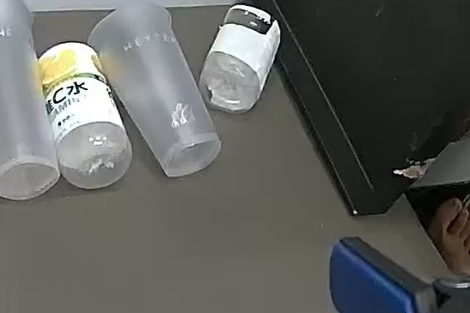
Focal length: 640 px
If a spotlight sweeping sideways lit the yellow-labelled bottle at (80, 116) first and then the white-labelled bottle at (237, 58), which way was it moving, left or right?

Right

Suppose the yellow-labelled bottle at (80, 116) gets nudged to the left in the picture; would it end up more centred?

No

When handing tools across in bottom-to-top image order, which of the white-labelled bottle at (237, 58) or the yellow-labelled bottle at (80, 116) passes over first?

The yellow-labelled bottle

